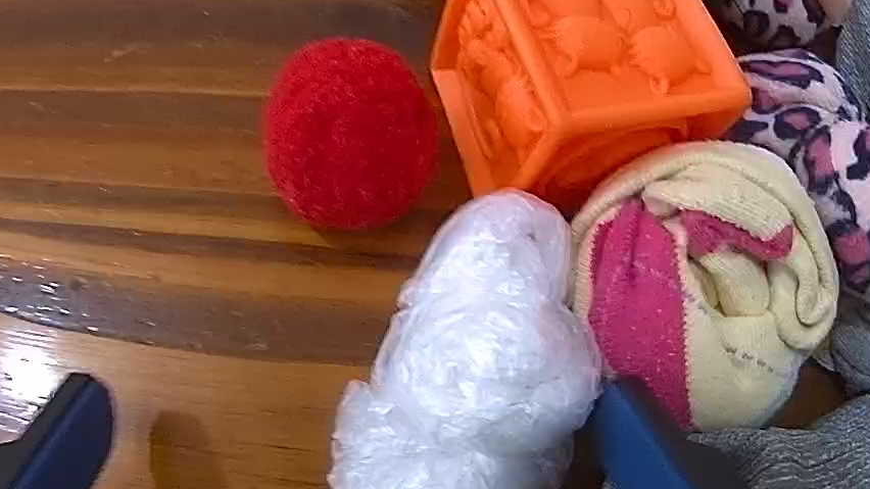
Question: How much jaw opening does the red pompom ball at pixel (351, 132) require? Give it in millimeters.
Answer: 35 millimeters

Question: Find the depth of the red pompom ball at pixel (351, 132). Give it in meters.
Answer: 0.118 meters

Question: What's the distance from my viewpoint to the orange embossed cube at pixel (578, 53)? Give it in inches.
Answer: 4.4 inches

